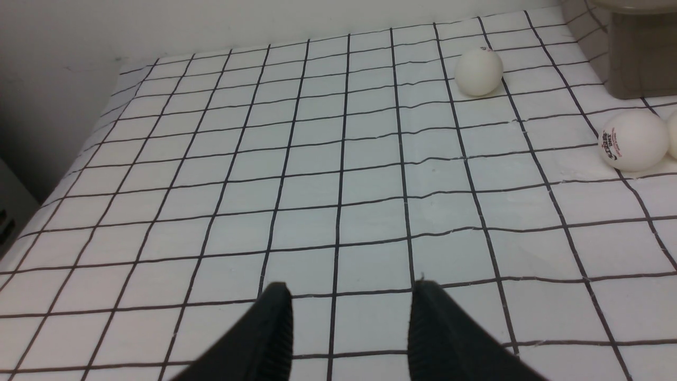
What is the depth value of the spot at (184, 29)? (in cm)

53.2

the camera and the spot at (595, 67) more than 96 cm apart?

Nope.

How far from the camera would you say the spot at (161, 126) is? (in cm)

43.3

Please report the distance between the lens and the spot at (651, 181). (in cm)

31.3

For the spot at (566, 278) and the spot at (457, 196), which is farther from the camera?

spot at (457, 196)

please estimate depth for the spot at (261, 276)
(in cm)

28.7

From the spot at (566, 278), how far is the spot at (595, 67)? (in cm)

24.1

